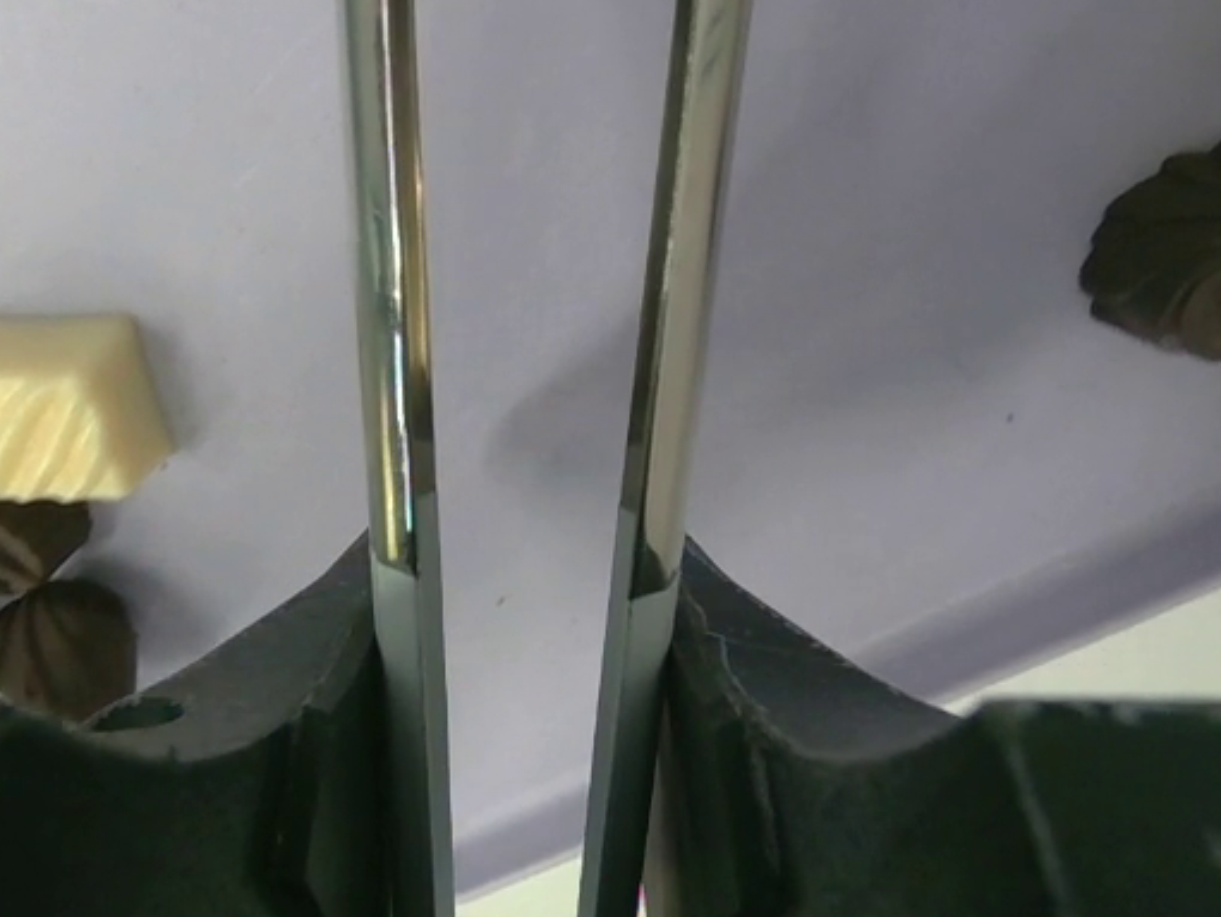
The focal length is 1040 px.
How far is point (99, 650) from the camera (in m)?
0.180
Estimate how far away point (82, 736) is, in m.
0.037
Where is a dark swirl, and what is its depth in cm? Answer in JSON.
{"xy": [1207, 276], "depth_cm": 12.9}
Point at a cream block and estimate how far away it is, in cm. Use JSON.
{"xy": [51, 384], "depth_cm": 15.0}
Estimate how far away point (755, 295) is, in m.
0.151
